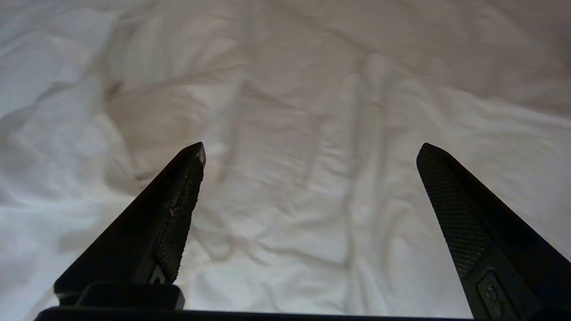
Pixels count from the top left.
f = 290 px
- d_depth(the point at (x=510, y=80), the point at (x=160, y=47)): 20.7 inches
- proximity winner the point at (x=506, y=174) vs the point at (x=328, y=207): the point at (x=328, y=207)
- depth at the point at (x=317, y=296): 16.7 inches
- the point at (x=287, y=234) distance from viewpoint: 17.5 inches
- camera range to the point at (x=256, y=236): 16.8 inches
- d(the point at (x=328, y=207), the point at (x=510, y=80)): 32.2 inches
